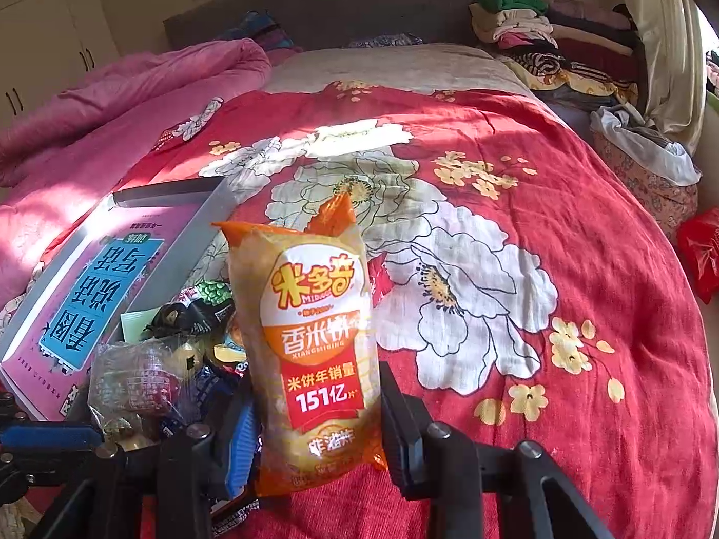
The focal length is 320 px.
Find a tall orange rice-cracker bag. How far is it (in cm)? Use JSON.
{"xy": [302, 292], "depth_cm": 8.8}
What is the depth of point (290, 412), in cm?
8.8
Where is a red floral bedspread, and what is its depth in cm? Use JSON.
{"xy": [541, 313], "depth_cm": 16.5}
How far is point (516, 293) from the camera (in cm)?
17.5
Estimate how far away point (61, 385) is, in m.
0.206
